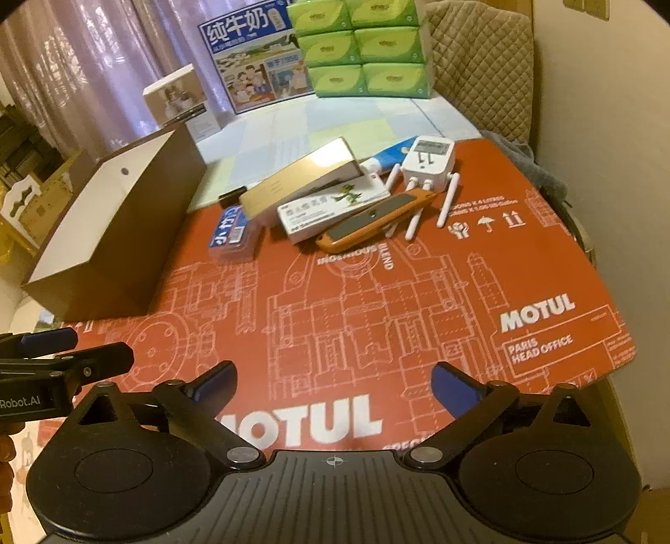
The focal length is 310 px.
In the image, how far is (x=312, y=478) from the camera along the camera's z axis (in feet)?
0.168

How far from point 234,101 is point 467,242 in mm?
680

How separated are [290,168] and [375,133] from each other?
0.777ft

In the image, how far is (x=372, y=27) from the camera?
1.443 ft

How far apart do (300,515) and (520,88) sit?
105.3 centimetres

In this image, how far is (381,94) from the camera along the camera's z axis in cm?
56.9

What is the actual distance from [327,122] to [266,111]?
0.706ft

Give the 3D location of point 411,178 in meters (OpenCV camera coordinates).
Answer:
(0.096, -0.142, 0.375)

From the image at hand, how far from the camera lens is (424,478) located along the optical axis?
0.050 m

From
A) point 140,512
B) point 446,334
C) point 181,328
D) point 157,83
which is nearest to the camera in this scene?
point 140,512

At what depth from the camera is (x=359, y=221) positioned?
34.3 cm

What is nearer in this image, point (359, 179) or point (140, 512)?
point (140, 512)

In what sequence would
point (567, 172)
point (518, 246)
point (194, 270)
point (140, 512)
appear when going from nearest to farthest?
point (140, 512), point (518, 246), point (194, 270), point (567, 172)

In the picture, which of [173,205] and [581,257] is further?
[173,205]

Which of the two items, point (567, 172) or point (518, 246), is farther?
point (567, 172)

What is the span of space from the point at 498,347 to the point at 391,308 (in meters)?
0.110

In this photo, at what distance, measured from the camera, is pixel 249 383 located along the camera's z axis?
0.938ft

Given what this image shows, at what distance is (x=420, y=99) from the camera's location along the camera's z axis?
0.546 m

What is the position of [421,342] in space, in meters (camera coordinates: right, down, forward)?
(0.077, 0.048, 0.273)

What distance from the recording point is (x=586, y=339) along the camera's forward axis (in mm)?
227

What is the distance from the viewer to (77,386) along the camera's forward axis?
4.38 inches

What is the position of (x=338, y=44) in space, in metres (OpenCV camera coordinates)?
(0.006, -0.500, 0.495)

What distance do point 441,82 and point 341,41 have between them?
1.073 feet
